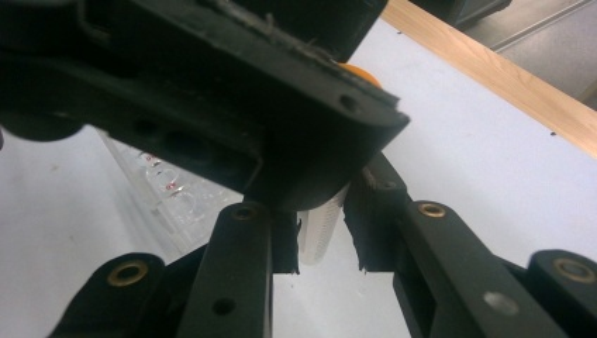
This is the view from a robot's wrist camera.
Operator: please estimate depth for the point at (530, 241)
No need to be exact.
Robot: 9 in
Operator: Which is nearest the camera out of the point at (541, 271) and the point at (458, 200)?
Robot: The point at (541, 271)
Operator: Is the point at (182, 278) in excess of 6 in from the lens? (Y/N)
Robot: N
Operator: between the point at (517, 61) and the point at (421, 124) which is further from camera
Robot: The point at (517, 61)
Operator: What's the distance to the point at (65, 233) from the camera position? No need to be exact.
Robot: 9 in
